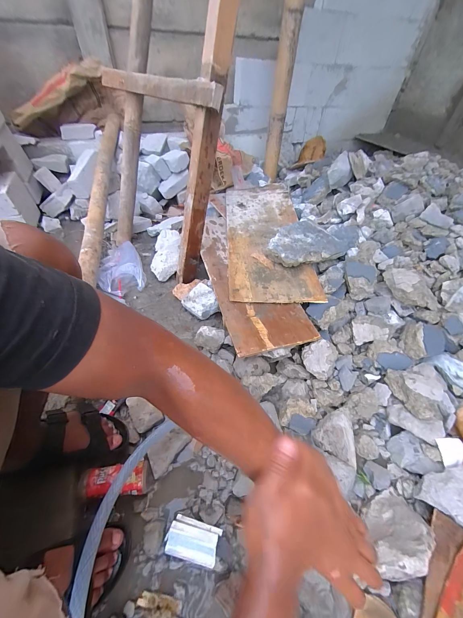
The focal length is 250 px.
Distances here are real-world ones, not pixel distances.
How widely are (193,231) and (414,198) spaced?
0.85m

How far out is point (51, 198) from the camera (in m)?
1.30

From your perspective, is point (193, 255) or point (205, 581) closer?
point (205, 581)

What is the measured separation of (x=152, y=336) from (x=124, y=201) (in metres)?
1.01

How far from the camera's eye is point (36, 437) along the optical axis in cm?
46.4

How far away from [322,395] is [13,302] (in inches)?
25.11

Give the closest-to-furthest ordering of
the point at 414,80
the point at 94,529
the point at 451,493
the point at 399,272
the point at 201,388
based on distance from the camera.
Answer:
the point at 201,388, the point at 94,529, the point at 451,493, the point at 399,272, the point at 414,80

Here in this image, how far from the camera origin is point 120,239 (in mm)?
1163

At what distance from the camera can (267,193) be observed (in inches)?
48.42

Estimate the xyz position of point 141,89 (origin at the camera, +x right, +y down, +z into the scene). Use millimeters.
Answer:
(-311, -755, 852)

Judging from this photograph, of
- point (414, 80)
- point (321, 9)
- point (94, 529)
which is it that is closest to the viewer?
point (94, 529)

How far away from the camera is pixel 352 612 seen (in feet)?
1.32

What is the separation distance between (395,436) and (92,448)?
0.66 metres

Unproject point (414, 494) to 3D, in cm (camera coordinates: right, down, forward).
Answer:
(36.5, 36.9, 49.4)

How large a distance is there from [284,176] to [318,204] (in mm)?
644

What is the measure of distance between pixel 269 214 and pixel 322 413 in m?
0.81

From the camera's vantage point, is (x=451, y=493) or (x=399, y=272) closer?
(x=451, y=493)

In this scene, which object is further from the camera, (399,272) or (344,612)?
(399,272)

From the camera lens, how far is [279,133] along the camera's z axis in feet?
4.90

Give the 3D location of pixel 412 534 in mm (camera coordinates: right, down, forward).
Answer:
(309, 386, 424)

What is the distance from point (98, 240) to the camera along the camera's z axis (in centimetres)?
95.3

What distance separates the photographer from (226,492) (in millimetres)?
504

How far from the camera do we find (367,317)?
75.9 centimetres
